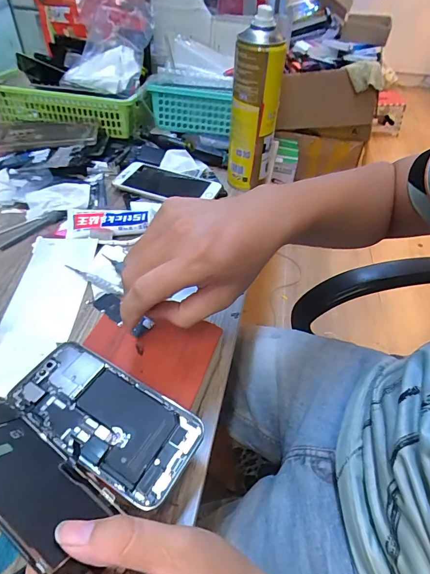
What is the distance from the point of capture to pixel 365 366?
1.573 ft

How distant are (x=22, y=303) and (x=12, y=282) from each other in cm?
4.0

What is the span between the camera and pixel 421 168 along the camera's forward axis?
389 millimetres

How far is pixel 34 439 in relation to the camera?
0.248 metres

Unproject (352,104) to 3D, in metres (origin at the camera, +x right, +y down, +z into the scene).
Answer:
(0.588, -0.773, 1.571)

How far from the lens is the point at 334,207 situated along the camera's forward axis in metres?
0.367

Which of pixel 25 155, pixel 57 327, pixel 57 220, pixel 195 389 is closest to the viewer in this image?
pixel 195 389

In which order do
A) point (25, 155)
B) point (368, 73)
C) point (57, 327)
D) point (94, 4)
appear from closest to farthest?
point (57, 327), point (25, 155), point (94, 4), point (368, 73)

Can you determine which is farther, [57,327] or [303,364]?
[303,364]

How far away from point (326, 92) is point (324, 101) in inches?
1.41

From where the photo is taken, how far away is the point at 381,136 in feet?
7.608

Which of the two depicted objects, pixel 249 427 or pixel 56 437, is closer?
pixel 56 437

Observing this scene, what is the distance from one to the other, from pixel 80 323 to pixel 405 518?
362 millimetres

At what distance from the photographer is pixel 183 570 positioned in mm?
192

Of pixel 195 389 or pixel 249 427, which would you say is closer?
pixel 195 389

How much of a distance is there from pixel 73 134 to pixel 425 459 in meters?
0.673

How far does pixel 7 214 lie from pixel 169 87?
33.4 centimetres

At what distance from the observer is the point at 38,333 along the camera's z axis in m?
0.384

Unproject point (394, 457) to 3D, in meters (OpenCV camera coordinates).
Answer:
(0.162, 0.154, 0.325)

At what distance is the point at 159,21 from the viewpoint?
660 mm

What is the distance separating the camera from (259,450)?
534 millimetres

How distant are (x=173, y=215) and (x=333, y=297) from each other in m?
0.375

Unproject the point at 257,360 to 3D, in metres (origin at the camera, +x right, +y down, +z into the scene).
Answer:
(0.064, 0.111, 0.551)
